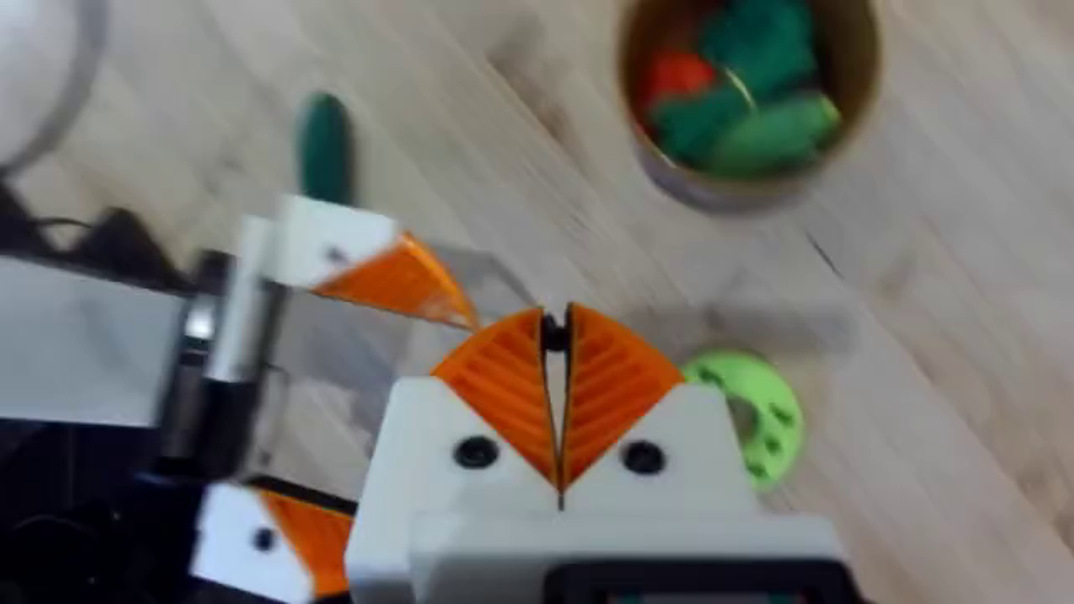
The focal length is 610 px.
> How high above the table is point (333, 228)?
7 inches.
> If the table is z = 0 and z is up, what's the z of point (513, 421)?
12 inches.
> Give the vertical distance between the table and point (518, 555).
14 inches.
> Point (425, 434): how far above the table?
13 inches.
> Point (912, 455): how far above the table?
0 inches.
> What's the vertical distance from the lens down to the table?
17 inches.
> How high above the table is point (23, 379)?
10 inches.
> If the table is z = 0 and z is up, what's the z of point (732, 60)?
3 inches.
